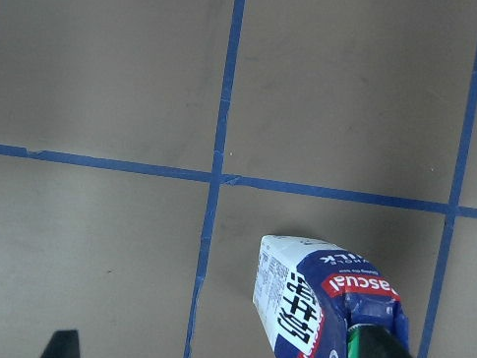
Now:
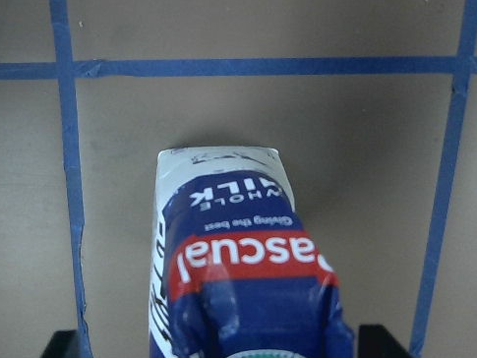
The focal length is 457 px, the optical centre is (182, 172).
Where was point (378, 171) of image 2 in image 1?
[397, 268]
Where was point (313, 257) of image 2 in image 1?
[389, 288]
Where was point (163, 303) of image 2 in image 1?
[293, 315]
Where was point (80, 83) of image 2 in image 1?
[222, 187]
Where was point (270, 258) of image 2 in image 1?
[371, 286]
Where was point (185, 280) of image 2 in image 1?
[337, 290]
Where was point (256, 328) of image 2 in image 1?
[367, 313]
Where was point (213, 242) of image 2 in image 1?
[346, 276]
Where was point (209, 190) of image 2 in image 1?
[331, 256]
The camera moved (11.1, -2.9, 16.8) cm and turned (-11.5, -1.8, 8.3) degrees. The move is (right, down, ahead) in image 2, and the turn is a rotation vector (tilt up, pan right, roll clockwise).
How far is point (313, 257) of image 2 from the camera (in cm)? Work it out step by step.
Same point in image 1: (389, 288)
Lens distortion: small
Without the rotation = (389, 288) rotated by (11.5, 1.8, -8.3) degrees = (409, 164)
Shift in x = 409 - 313 = 96 px
Pixels from centre = 409 - 182 = 227 px
Depth = (focal length * move right - pixels from centre * move ahead) / shift = (457 * 11.1 - 227 * 16.8) / 96 = (5072.7 - 3813.6) / 96 = 1259.1 / 96 = 13.1 cm
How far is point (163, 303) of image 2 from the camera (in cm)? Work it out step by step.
Same point in image 1: (293, 315)
Lens distortion: small
Without the rotation = (293, 315) rotated by (11.5, 1.8, -8.3) degrees = (316, 202)
Shift in x = 316 - 163 = 153 px
Pixels from centre = 316 - 182 = 134 px
Depth = (focal length * move right - pixels from centre * move ahead) / shift = (457 * 11.1 - 134 * 16.8) / 153 = (5072.7 - 2251.2) / 153 = 2821.5 / 153 = 18.4 cm
